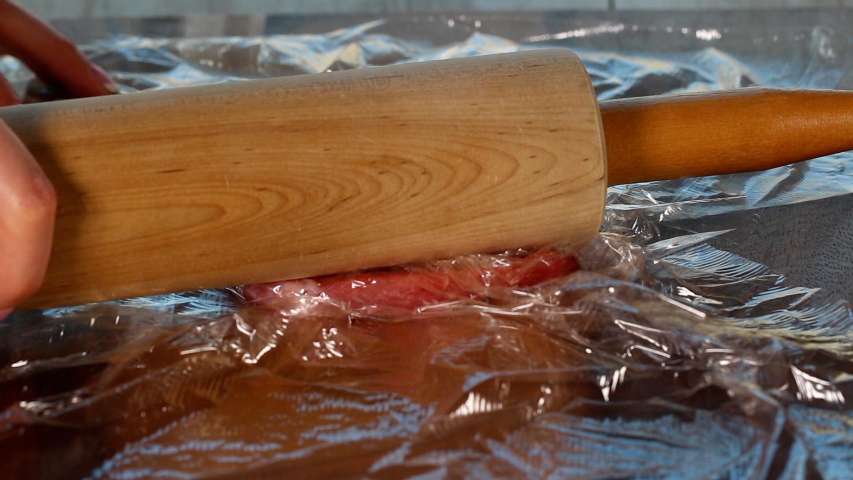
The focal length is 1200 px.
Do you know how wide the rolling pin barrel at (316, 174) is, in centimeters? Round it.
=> Somewhere near 6 centimeters.
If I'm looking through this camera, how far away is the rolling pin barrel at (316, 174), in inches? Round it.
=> The camera is 15 inches from the rolling pin barrel at (316, 174).
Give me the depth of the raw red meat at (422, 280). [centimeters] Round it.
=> Its depth is about 41 centimeters.
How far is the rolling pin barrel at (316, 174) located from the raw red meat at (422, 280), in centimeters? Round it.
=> Straight line: 5 centimeters.
